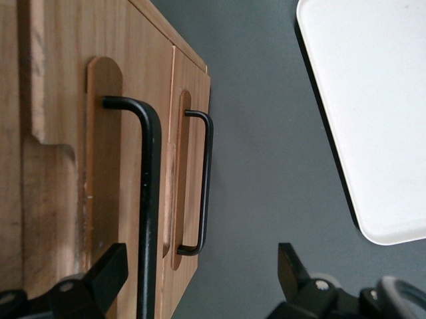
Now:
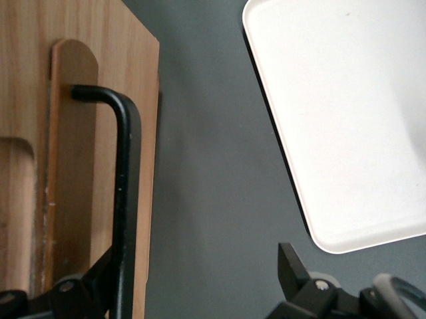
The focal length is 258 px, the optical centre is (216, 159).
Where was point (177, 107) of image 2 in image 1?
[226, 102]
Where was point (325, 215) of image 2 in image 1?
[373, 208]
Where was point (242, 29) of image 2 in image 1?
[295, 22]
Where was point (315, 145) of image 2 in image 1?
[365, 139]
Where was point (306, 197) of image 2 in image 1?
[355, 190]
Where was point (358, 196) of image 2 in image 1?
[408, 190]
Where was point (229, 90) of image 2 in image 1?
[279, 84]
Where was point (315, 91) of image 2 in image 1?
[368, 86]
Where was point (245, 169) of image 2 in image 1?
[294, 162]
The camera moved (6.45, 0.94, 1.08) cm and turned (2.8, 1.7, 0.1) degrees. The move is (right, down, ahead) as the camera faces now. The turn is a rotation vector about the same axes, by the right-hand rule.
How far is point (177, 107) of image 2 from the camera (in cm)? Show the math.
In image 1: (226, 102)
Lens distortion: small
With the camera's turn undone = (226, 102) rotated by (-2.8, -1.7, -0.1) degrees = (218, 115)
Shift in x = 218 - 177 = 41 px
Pixels from centre = 218 - 216 = 2 px
Depth = (focal length × move right - pixels from centre × move ahead) / shift = (258 × 6.45 - 2 × 1.08) / 41 = (1664.1 - 2.16) / 41 = 1661.94 / 41 = 40.5 cm
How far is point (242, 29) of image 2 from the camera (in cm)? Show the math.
In image 1: (295, 22)
Lens distortion: small
With the camera's turn undone = (295, 22) rotated by (-2.8, -1.7, -0.1) degrees = (285, 39)
Shift in x = 285 - 242 = 43 px
Pixels from centre = 285 - 216 = 69 px
Depth = (focal length × move right - pixels from centre × move ahead) / shift = (258 × 6.45 - 69 × 1.08) / 43 = (1664.1 - 74.52) / 43 = 1589.58 / 43 = 37.0 cm
